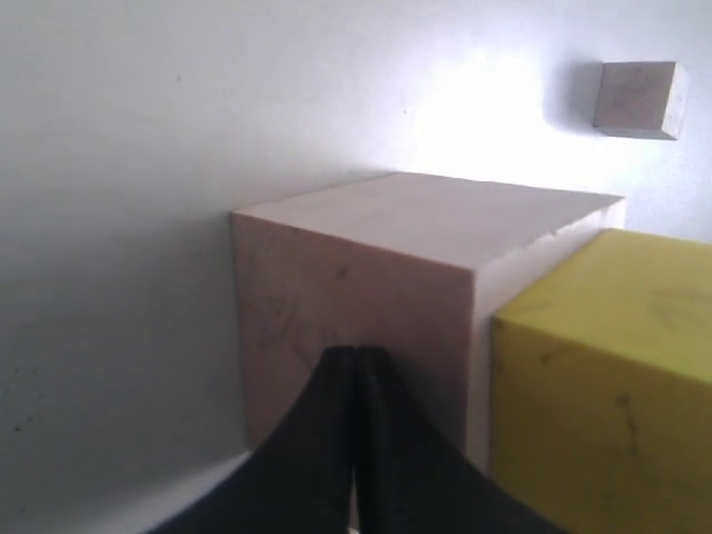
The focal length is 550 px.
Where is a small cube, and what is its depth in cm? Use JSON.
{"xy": [641, 95], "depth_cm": 32.3}
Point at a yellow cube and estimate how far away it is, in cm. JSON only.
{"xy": [602, 378], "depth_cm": 9.6}
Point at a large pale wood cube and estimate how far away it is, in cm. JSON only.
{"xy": [398, 261], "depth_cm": 11.0}
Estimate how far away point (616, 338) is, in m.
0.10
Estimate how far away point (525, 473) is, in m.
0.11
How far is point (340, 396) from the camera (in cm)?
9.2
